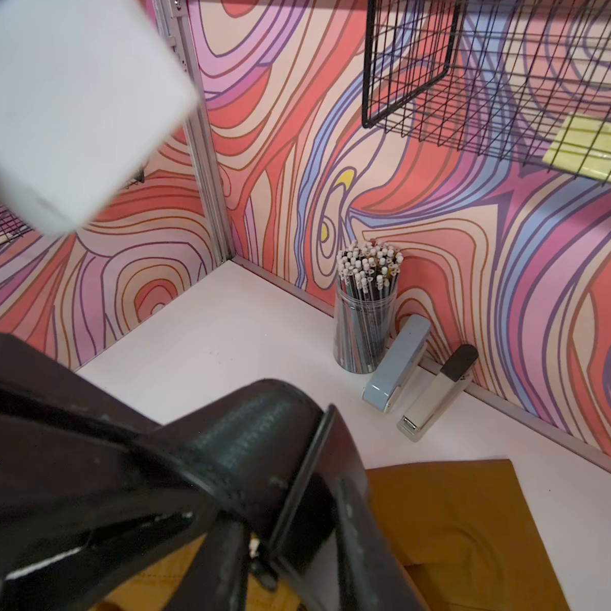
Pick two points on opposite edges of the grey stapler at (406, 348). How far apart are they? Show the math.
Physical size ≈ 15.1 cm
Edges: (373, 405), (425, 318)
Size in pixels = √((425 - 373)² + (405 - 318)²) = 101 px
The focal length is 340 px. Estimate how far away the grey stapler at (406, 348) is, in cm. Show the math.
Depth = focal length × physical size / size in pixels = 340 × 15.1 / 101 = 50.8 cm
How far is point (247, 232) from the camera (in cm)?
72.8
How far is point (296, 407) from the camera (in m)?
0.107
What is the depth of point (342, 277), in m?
0.452
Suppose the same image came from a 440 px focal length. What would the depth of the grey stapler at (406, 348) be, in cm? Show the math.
Depth = focal length × physical size / size in pixels = 440 × 15.1 / 101 = 65.8 cm
